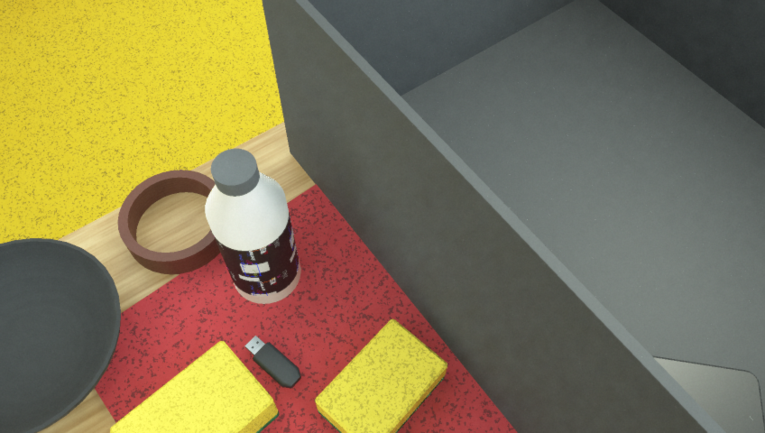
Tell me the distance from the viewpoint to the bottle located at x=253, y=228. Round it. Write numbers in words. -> Forty-six centimetres
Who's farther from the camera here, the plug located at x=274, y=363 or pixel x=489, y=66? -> Pixel x=489, y=66
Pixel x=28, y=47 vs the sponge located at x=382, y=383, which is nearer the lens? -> The sponge located at x=382, y=383
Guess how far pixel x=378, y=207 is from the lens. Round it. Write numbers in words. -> Fifty centimetres
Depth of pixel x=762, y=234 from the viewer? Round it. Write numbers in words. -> Fifty-nine centimetres
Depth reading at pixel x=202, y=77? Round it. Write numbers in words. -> One hundred fifty-two centimetres
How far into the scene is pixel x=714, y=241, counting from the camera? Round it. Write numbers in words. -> Fifty-nine centimetres
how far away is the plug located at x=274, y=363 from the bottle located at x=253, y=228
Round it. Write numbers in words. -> Twelve centimetres
